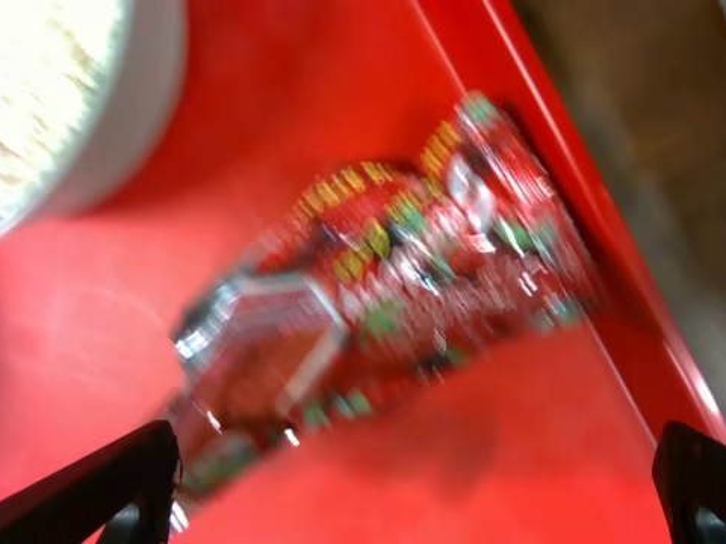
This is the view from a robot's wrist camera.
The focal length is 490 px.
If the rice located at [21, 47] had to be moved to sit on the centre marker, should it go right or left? right
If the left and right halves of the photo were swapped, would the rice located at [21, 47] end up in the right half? yes
